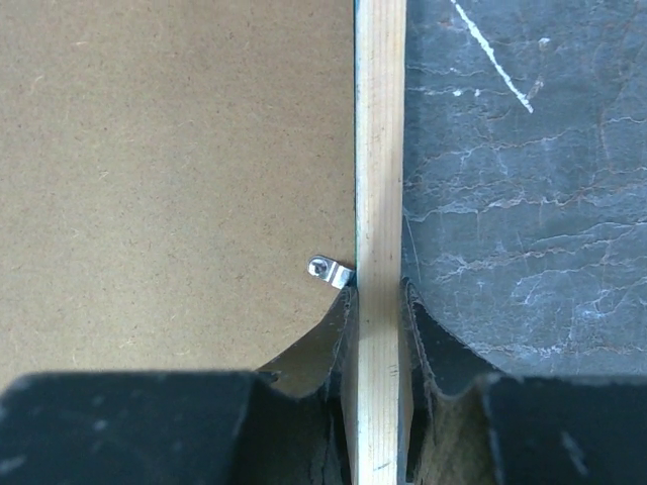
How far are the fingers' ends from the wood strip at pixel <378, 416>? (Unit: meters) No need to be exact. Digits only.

0.05

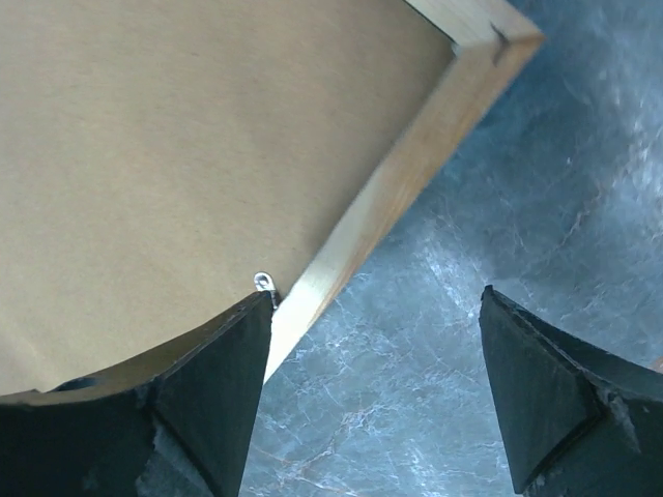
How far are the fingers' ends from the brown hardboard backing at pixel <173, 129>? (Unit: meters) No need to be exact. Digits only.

0.11

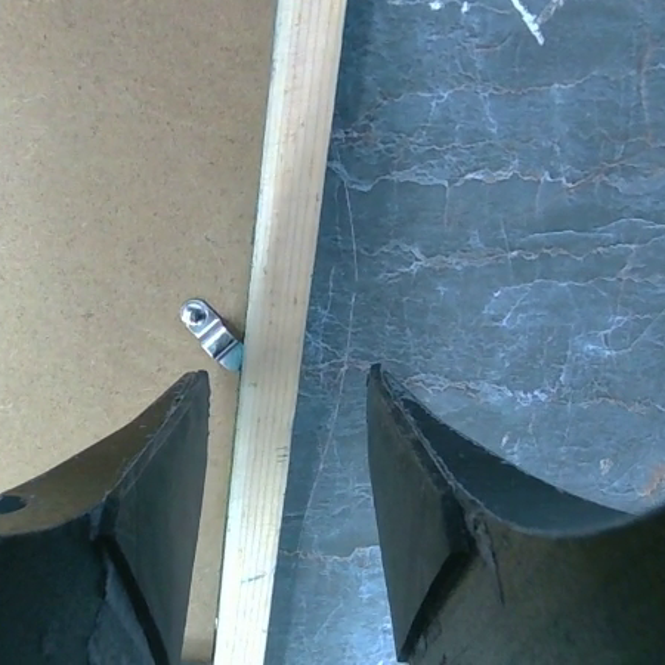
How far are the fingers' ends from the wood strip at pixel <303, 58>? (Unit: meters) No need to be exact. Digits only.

0.07

